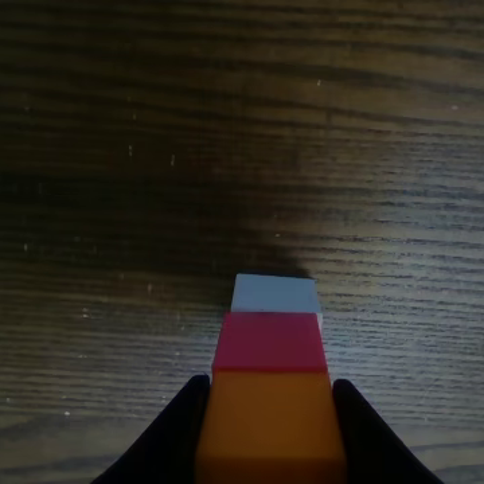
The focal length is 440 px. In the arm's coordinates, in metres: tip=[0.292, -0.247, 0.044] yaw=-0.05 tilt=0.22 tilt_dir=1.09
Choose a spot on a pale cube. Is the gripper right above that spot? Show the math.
Pale cube: at (274, 295)
Going straight down, the gripper lands at: (261, 306)
Gap right in the image ≈ 0.005 m
Gap up in the image ≈ 0.009 m
Image right, in the arm's axes = (cos(yaw), sin(yaw)) = (cos(-0.05), sin(-0.05)) = (0.999, -0.050)
Image up, in the arm's axes = (-sin(yaw), cos(yaw)) = (0.050, 0.999)
Move = gap right × image right + gap up × image up = 0.005 × (0.999, -0.050) + 0.009 × (0.050, 0.999) = (0.005, 0.009) m
Target = tip + move = (0.292, -0.247) + (0.005, 0.009) = (0.297, -0.238) m
Length of the move = √(0.005² + 0.009²) = 0.010 m
Lined up (within 0.02 m)? 0.010 < 0.02, so yes
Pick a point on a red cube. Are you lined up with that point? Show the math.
Red cube: at (270, 342)
Going straight down, the gripper lands at: (261, 306)
Gap right in the image ≈ 0.002 m
Gap up in the image ≈ 0.008 m, ignoring height (the point only appears below the landing spot because of the viewpoint)
Image right, in the arm's axes = (cos(yaw), sin(yaw)) = (cos(-0.05), sin(-0.05)) = (0.999, -0.050)
Image up, in the arm's axes = (-sin(yaw), cos(yaw)) = (0.050, 0.999)
Move = gap right × image right + gap up × image up = 0.002 × (0.999, -0.050) + 0.008 × (0.050, 0.999) = (0.002, 0.008) m
Target = tip + move = (0.292, -0.247) + (0.002, 0.008) = (0.294, -0.239) m
Length of the move = √(0.002² + 0.008²) = 0.008 m
Lined up (within 0.02 m)? 0.008 < 0.02, so yes
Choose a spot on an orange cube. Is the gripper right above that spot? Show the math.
Orange cube: at (268, 424)
Going straight down, the gripper lands at: (261, 306)
Gap right in the image ≈ 0.001 m
Gap up in the image ≈ 0.008 m, ignoring height (the point only appears below the landing spot because of the viewpoint)
Image right, in the arm's axes = (cos(yaw), sin(yaw)) = (cos(-0.05), sin(-0.05)) = (0.999, -0.050)
Image up, in the arm's axes = (-sin(yaw), cos(yaw)) = (0.050, 0.999)
Move = gap right × image right + gap up × image up = 0.001 × (0.999, -0.050) + 0.008 × (0.050, 0.999) = (0.001, 0.008) m
Target = tip + move = (0.292, -0.247) + (0.001, 0.008) = (0.293, -0.239) m
Length of the move = √(0.001² + 0.008²) = 0.008 m
Lined up (within 0.02 m)? 0.008 < 0.02, so yes
